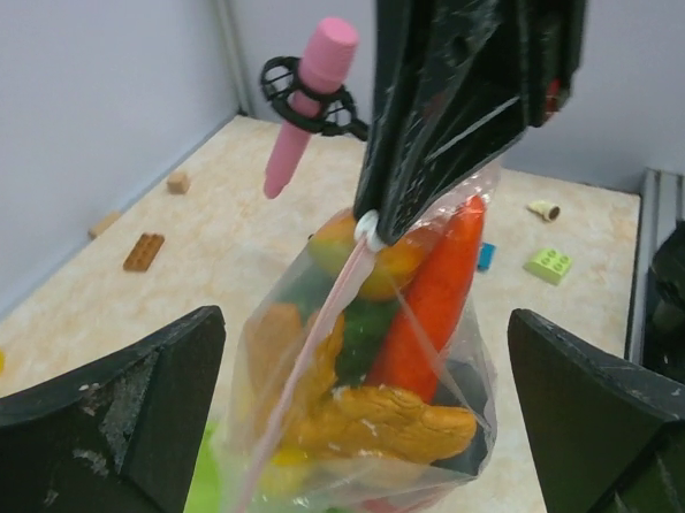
Input: depth of the black stand @ (309, 91)
Output: 46.2 cm
Input: Which is closer to where the photo was taken from, the orange carrot @ (435, 292) or the point at (550, 60)?
Output: the point at (550, 60)
Input: The orange carrot @ (435, 292) and the black stand @ (309, 91): distance?
Output: 28.9 cm
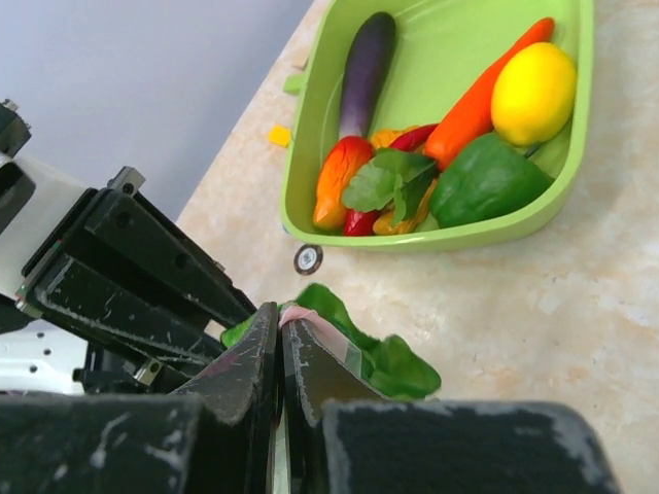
Input: depth of the point at (462, 124)
Output: 41.7 cm
Input: Which is closer to where the photo was taken from, the point at (657, 225) or the orange-red pepper @ (336, 179)?
Output: the point at (657, 225)
Input: The point at (200, 262) and the leafy sprig @ (393, 178): distance?
Output: 25.0 cm
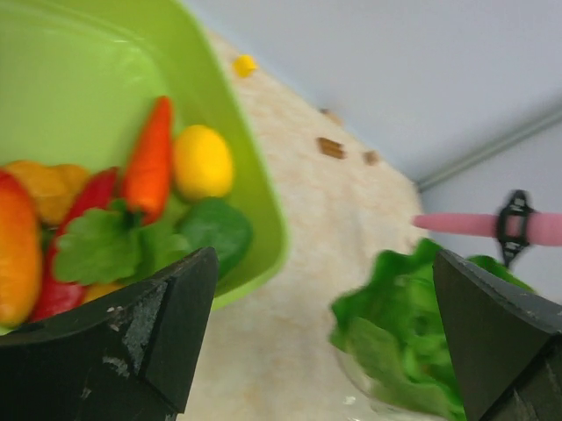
Input: depth of the cabbage @ (401, 325)
Output: 17.5 cm
Input: Which is closer to where the photo was taken from, the point at (235, 66) or the point at (104, 230)?
Output: the point at (104, 230)
Input: The point at (284, 131) and the point at (16, 294): distance?
Output: 46.4 cm
